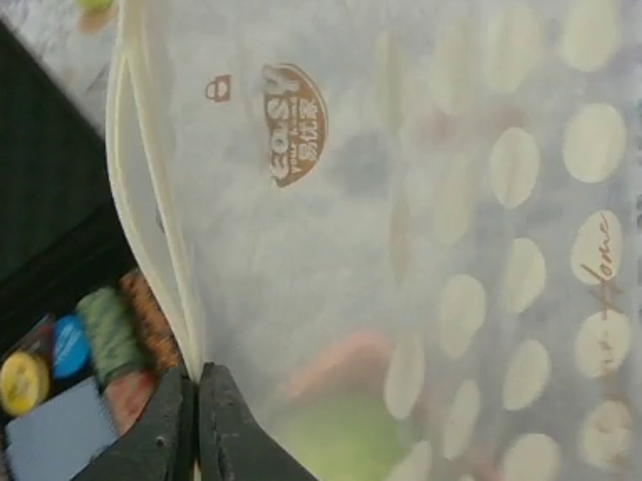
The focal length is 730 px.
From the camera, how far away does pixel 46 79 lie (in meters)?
0.498

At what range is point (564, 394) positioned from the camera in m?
0.448

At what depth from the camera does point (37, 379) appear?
544 mm

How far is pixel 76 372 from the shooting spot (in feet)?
1.809

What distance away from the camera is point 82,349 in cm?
55.4

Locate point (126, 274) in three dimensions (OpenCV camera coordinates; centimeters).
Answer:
(-15.7, 2.7, 56.9)

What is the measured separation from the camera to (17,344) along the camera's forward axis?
1.865ft

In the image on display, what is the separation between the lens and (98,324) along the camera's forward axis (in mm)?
519

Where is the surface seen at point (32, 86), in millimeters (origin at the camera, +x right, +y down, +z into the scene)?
(-207, -112, 504)

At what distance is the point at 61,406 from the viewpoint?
0.523m

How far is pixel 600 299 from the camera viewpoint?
0.464 metres
